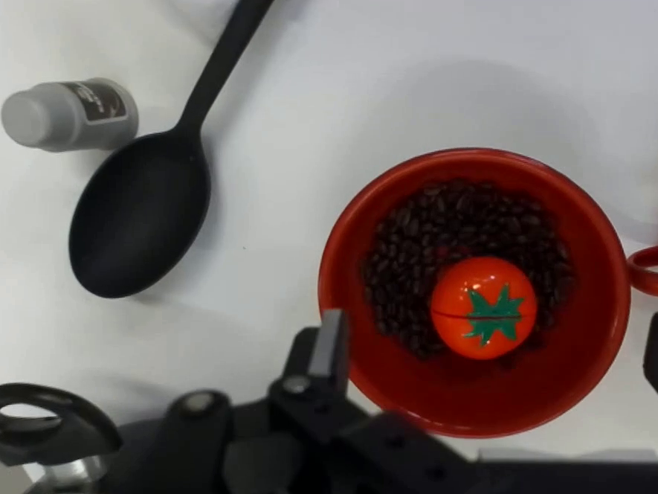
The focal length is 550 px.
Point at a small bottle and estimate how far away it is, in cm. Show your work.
Position in the image: (87, 112)
Endpoints: (68, 82), (70, 150)
Apparent span = √((70 − 68)² + (150 − 82)²) = 68 px
Physical span ≈ 3.8 cm
Distance from the camera = focal length × physical span ÷ apparent span = 550 × 3.8 ÷ 68 = 30.7 cm
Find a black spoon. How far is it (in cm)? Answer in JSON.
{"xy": [140, 211], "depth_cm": 34.3}
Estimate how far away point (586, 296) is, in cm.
30.0
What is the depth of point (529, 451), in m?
0.378
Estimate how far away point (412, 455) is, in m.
0.088
